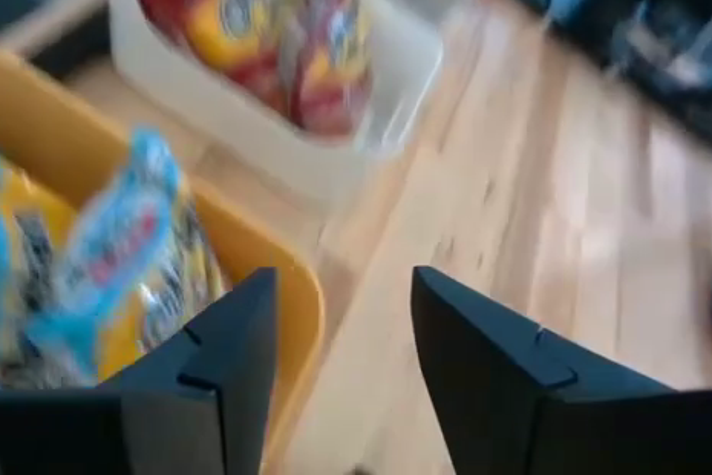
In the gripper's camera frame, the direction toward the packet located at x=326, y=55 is up.
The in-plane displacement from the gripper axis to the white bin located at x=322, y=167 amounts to 3 mm to the right and 26 mm down.
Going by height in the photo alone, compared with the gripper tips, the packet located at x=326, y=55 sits higher.
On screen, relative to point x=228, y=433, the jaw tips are higher.
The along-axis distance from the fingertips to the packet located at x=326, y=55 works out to 215 mm.
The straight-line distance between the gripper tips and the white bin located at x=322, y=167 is 194 mm.
